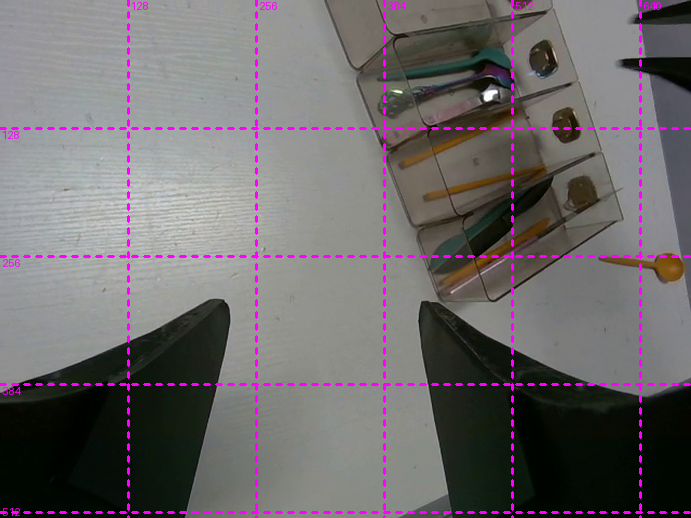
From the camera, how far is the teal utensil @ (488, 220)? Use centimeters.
44.6 centimetres
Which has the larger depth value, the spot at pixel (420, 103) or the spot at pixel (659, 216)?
The spot at pixel (659, 216)
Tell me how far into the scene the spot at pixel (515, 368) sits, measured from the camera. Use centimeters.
8.6 centimetres
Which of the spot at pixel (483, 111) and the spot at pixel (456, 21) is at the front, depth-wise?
The spot at pixel (483, 111)
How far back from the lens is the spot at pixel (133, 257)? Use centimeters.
28.8 centimetres
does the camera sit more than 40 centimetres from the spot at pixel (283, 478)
No
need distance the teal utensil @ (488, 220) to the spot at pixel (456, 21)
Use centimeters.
22.4 centimetres
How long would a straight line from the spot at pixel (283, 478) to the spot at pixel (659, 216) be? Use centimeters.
65.0 centimetres
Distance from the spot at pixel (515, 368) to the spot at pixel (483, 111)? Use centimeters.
34.6 centimetres
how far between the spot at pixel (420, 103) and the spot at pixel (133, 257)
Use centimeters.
30.4 centimetres
